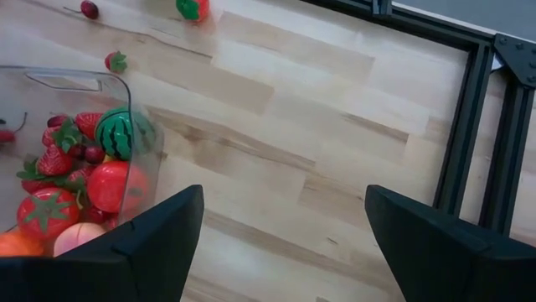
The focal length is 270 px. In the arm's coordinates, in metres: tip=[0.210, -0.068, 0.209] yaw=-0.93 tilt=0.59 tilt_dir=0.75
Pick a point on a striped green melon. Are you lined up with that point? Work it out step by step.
Striped green melon: at (121, 134)
Spot straight below the gripper: (288, 207)
Gap right in the picture ≈ -0.179 m
Gap up in the picture ≈ 0.073 m
Picture right, in the arm's axes = (cos(yaw), sin(yaw)) = (cos(-0.93), sin(-0.93)) = (0.598, -0.802)
Picture up, in the arm's axes = (-sin(yaw), cos(yaw)) = (0.802, 0.598)
Move = gap right × picture right + gap up × picture up = -0.179 × (0.598, -0.802) + 0.073 × (0.802, 0.598) = (-0.048, 0.187) m
Goal = tip + move = (0.210, -0.068) + (-0.048, 0.187) = (0.162, 0.119) m
Length of the move = √((-0.048)² + 0.187²) = 0.193 m
Lined up (within 0.02 m)? 0.193 ≥ 0.02, so no
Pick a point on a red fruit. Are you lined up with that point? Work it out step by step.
Red fruit: at (54, 163)
Spot straight below the gripper: (288, 207)
Gap right in the picture ≈ -0.270 m
Gap up in the picture ≈ 0.046 m
Picture right, in the arm's axes = (cos(yaw), sin(yaw)) = (cos(-0.93), sin(-0.93)) = (0.598, -0.802)
Picture up, in the arm's axes = (-sin(yaw), cos(yaw)) = (0.802, 0.598)
Move = gap right × picture right + gap up × picture up = -0.270 × (0.598, -0.802) + 0.046 × (0.802, 0.598) = (-0.125, 0.244) m
Goal = tip + move = (0.210, -0.068) + (-0.125, 0.244) = (0.085, 0.176) m
Length of the move = √((-0.125)² + 0.244²) = 0.274 m
Lined up (within 0.02 m)? 0.274 ≥ 0.02, so no
